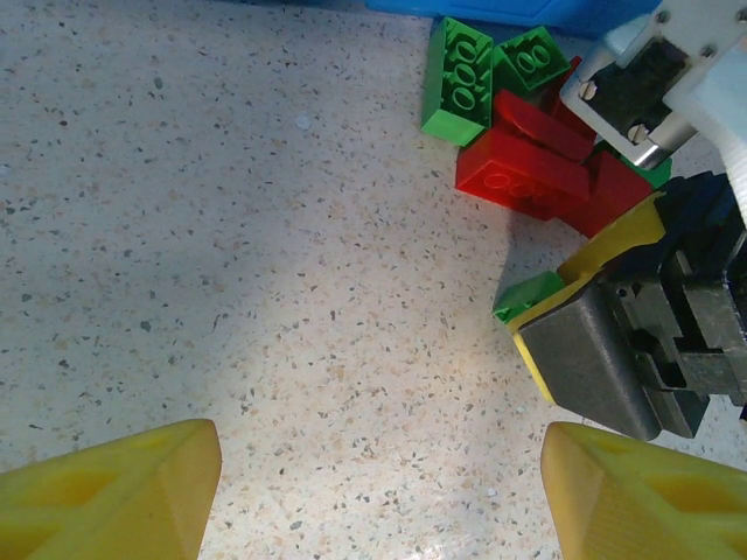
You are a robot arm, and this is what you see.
The distance separating the green brick near 458,98 from the fingertips is 20 cm.
In the left-right direction, the red lego near 504,169 is displaced from the claw by 6 cm right.
The side offset from the fingertips to the green lego near 525,294 works out to 7 cm right.
